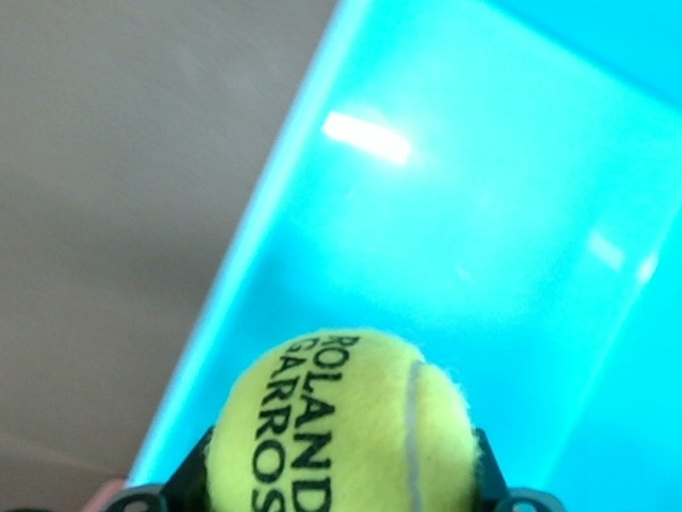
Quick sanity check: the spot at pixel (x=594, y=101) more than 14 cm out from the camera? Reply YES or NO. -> YES
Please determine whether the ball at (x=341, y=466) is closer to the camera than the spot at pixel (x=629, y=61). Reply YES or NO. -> YES
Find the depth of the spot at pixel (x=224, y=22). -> Roughly 30.0 cm
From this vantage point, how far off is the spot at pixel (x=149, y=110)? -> Roughly 30.4 cm
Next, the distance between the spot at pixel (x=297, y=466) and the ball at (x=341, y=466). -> Roughly 0.9 cm
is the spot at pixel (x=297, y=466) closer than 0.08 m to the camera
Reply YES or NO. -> NO
